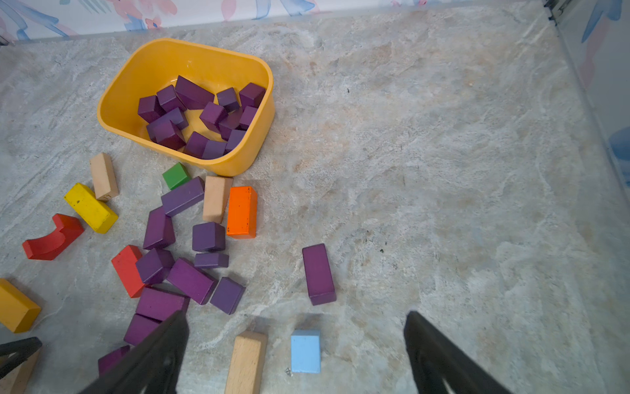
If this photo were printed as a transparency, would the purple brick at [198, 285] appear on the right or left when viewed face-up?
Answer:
left
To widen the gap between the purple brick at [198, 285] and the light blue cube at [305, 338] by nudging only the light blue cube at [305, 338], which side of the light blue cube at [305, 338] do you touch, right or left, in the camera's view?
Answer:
left
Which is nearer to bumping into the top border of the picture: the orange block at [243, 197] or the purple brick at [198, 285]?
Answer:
the orange block
